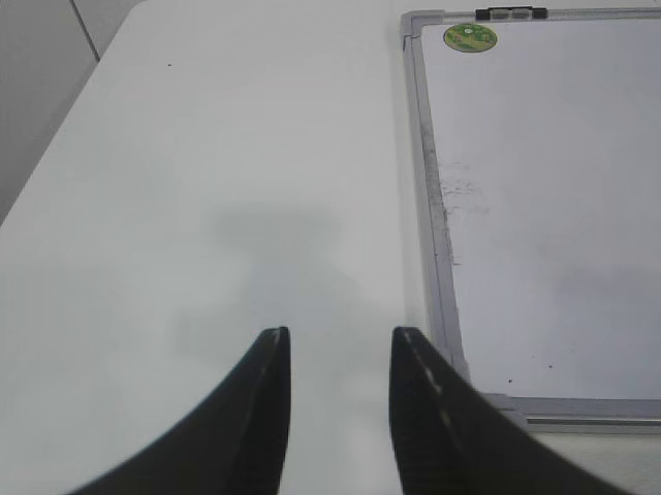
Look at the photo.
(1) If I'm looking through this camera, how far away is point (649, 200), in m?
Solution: Roughly 0.391 meters.
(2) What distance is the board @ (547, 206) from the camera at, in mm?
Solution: The depth is 393 millimeters.
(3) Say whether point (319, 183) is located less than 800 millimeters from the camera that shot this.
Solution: Yep
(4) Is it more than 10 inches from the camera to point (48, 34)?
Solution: Yep
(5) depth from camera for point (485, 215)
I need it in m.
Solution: The depth is 0.390 meters.
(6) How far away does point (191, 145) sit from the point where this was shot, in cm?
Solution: It's about 45.9 centimeters away.
